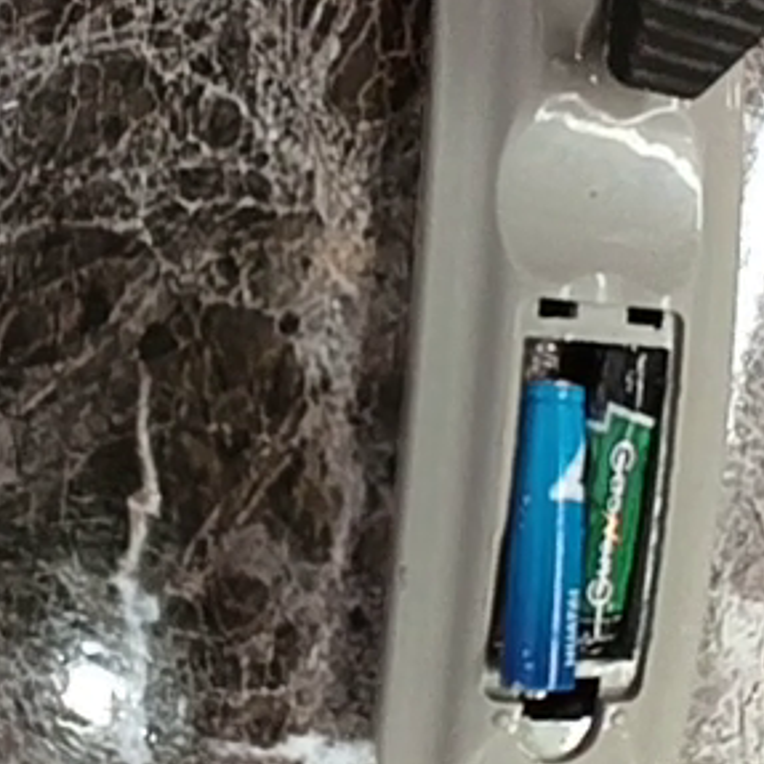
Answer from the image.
the blue battery near [549, 525] overall length (mm):
42
the blue battery near [549, 525] distance from lens (mm):
117
